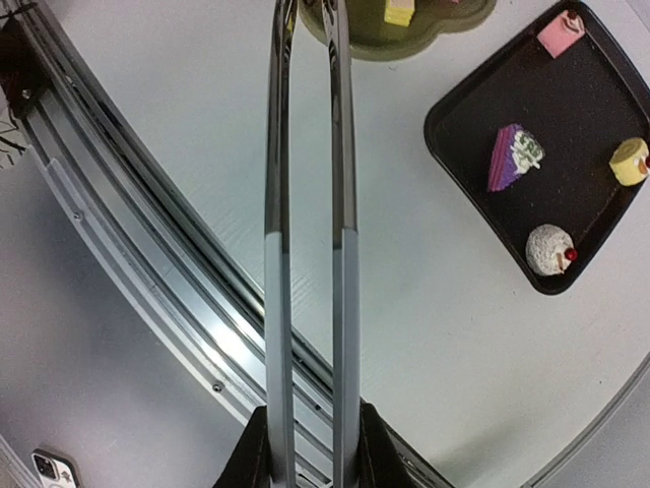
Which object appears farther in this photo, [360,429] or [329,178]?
[329,178]

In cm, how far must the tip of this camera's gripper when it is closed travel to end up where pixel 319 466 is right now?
31.0

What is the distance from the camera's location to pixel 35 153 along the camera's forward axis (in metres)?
0.328

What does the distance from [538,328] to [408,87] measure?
30.1cm

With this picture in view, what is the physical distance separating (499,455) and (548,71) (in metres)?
0.475

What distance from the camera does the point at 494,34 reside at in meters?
0.321

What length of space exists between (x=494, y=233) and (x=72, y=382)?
52.4cm

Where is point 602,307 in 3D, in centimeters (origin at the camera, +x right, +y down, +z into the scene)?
(35.5, 7.8, 33.0)

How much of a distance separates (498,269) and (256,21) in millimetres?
374

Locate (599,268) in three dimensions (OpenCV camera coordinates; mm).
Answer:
(343, 29, 329)

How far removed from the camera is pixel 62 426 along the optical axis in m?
0.345

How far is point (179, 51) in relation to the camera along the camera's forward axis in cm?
33.1

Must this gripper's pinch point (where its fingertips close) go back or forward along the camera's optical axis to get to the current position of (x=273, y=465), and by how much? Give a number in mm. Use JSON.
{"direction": "back", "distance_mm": 27}

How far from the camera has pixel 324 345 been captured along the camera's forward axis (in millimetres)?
342

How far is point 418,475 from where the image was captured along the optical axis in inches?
13.36

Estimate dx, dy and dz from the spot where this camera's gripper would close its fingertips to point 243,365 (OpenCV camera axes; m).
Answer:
(-0.074, 0.070, 0.240)

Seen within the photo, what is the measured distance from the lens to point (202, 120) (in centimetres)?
33.4

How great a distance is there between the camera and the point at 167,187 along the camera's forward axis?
34.0 cm

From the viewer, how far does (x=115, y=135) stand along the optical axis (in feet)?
1.119

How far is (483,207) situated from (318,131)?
18.4cm

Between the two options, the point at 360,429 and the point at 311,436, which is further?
the point at 311,436

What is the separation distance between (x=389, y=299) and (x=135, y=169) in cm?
30.1

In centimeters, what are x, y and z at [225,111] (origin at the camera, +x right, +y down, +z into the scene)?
(-9.4, -13.7, 33.3)

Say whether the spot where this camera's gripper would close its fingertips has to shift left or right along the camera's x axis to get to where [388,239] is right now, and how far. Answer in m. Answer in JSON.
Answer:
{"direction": "right", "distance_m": 0.069}

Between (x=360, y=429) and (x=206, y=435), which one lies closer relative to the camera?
(x=360, y=429)
